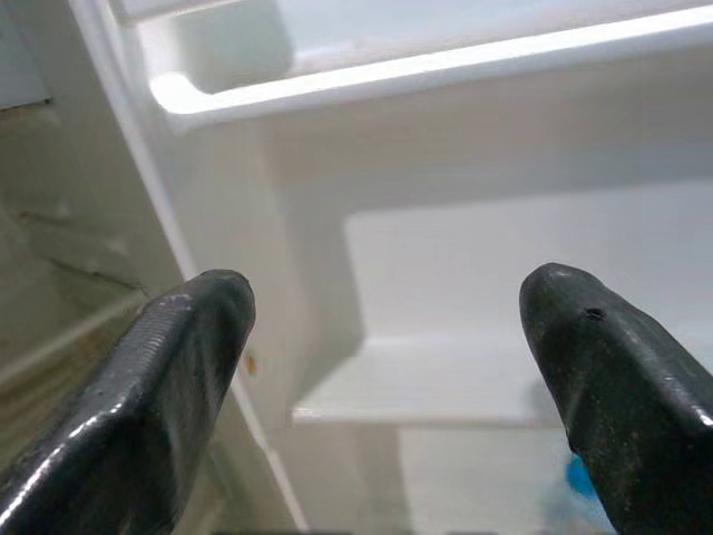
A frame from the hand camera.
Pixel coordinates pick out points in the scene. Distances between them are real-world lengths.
point (614, 509) → point (389, 392) length: 0.262 meters.
point (381, 298) to point (191, 456) dist: 0.284 meters.
measured depth of point (614, 509): 0.071 meters.
